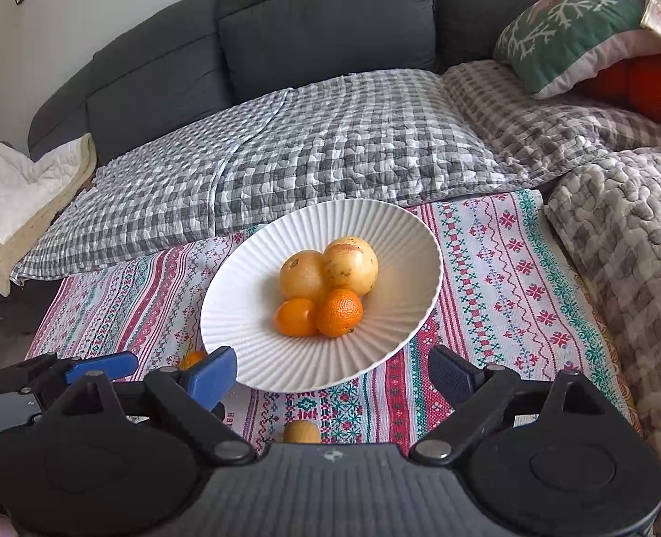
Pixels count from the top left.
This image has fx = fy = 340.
Depth reading at the point at (157, 359)? Measure in cm. Leave out the unit.
=> 31.1
Depth of the point at (74, 102) from the viewer? Measure in cm. Leave out the unit.
=> 91.6
Could you estimate how far the point at (332, 303) is from the camera? Measure in cm. Leave out the unit.
=> 25.1
For this image, determine the depth of the point at (546, 161). Measure in cm. Leave out the unit.
=> 29.6
20 centimetres — is the point at (126, 321) closer than that to the camera?
=> No
need distance the point at (332, 303) to the point at (126, 321)
Measure in cm. Leave out the unit.
=> 29.0
Estimate the camera's range to the point at (174, 330). Measure in cm. Leave out the unit.
=> 33.5
